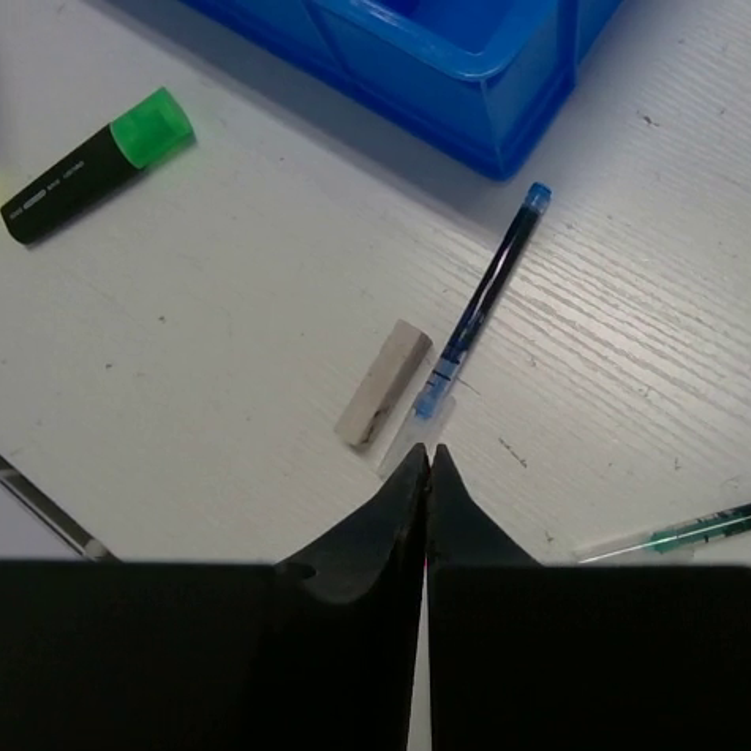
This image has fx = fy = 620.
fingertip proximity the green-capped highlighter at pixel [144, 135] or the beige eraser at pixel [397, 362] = The beige eraser.
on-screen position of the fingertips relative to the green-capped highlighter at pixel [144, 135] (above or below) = Below.
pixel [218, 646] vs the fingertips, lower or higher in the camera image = Lower.
